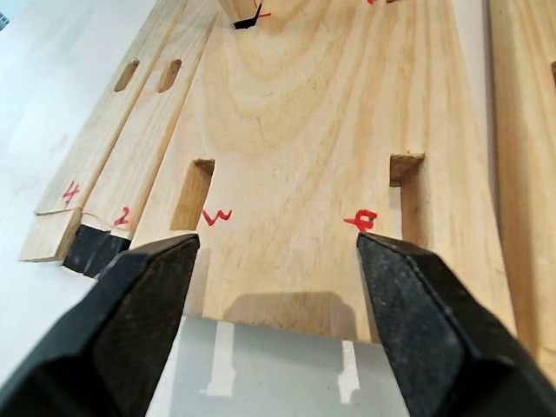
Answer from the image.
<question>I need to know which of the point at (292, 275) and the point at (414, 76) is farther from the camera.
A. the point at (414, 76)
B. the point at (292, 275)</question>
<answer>A</answer>
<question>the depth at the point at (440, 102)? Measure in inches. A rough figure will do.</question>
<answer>5in</answer>
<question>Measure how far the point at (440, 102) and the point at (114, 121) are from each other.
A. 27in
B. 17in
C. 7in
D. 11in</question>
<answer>C</answer>
